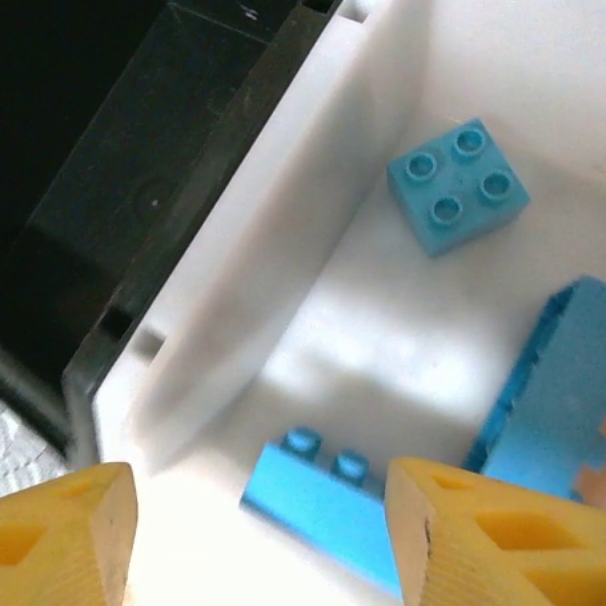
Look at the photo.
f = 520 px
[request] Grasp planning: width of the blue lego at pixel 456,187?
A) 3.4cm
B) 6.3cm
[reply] A
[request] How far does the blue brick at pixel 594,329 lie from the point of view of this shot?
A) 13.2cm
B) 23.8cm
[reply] A
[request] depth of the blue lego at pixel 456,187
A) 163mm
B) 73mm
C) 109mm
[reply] A
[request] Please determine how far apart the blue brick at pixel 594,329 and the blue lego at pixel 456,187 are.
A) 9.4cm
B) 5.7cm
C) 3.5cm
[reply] B
